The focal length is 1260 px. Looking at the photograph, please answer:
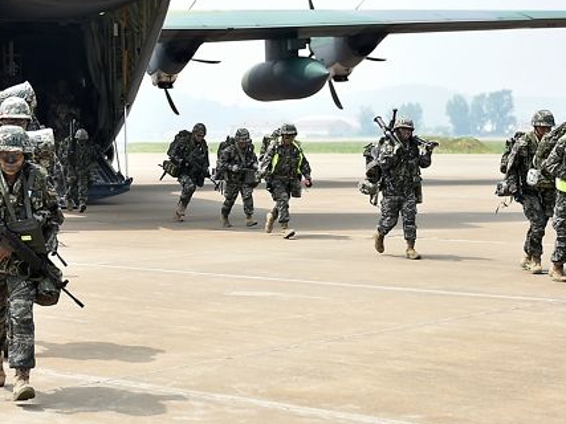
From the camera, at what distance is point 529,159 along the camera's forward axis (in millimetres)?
13665

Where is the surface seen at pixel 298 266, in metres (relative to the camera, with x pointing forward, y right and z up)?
(14.09, 0.18, -0.61)

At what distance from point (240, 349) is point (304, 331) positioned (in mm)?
872

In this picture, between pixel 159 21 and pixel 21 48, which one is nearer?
pixel 159 21

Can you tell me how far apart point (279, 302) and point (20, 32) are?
1501cm

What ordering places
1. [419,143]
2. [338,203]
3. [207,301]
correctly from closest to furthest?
1. [207,301]
2. [419,143]
3. [338,203]

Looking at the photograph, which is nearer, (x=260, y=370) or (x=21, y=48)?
(x=260, y=370)

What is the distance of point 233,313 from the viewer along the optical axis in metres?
10.6

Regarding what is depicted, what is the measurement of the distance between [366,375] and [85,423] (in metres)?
1.97

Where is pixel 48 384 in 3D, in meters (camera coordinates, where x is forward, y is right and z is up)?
(7.76, -1.43, -1.05)

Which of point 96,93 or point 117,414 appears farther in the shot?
point 96,93

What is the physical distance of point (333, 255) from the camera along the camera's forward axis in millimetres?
15379

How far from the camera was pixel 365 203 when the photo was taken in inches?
984

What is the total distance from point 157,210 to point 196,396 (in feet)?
55.1

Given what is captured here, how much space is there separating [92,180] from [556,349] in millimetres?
16062

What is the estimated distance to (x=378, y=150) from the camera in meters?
14.8

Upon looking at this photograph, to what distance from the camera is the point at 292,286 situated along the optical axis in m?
12.3

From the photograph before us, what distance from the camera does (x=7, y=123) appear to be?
8796mm

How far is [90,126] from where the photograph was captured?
25.2m

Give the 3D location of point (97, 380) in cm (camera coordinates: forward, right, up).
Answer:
(786, -115, -104)

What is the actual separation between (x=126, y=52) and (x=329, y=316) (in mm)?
13134

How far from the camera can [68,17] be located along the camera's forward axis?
23249mm

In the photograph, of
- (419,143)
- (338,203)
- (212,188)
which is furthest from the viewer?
(212,188)
